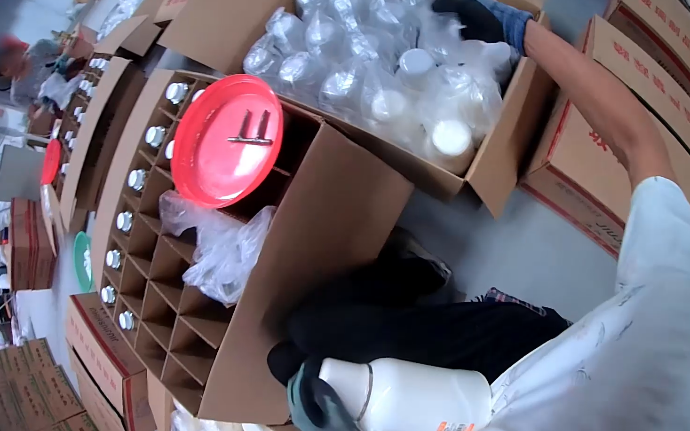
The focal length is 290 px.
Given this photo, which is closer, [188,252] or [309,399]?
[309,399]

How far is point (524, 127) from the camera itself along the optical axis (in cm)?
57.2

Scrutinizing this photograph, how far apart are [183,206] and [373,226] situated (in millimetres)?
319

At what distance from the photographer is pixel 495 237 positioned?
27.84 inches

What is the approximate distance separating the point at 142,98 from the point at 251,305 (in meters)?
0.677

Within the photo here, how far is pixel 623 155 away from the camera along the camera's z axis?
195 mm

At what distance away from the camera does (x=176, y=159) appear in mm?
453

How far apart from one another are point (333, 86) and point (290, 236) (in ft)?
1.192

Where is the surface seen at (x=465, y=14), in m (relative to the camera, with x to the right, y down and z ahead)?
(0.161, -0.287, 0.306)

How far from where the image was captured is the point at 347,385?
313 mm

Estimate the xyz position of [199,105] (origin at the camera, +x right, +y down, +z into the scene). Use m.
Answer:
(-0.273, -0.205, 0.460)

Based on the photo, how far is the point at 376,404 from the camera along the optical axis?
301 millimetres

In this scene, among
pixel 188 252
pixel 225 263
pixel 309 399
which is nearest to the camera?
pixel 309 399

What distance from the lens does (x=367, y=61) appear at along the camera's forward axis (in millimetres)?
575

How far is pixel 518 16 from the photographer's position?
24.4 centimetres

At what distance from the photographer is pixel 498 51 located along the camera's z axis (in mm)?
519

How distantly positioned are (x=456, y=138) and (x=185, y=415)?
1.141m

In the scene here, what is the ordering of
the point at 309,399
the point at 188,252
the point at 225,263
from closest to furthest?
1. the point at 309,399
2. the point at 225,263
3. the point at 188,252

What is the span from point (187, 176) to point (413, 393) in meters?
0.494

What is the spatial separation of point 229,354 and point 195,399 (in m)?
0.172

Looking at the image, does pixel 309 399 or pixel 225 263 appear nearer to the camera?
pixel 309 399

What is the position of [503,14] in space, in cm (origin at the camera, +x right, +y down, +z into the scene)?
(19.4, -26.2, 25.9)
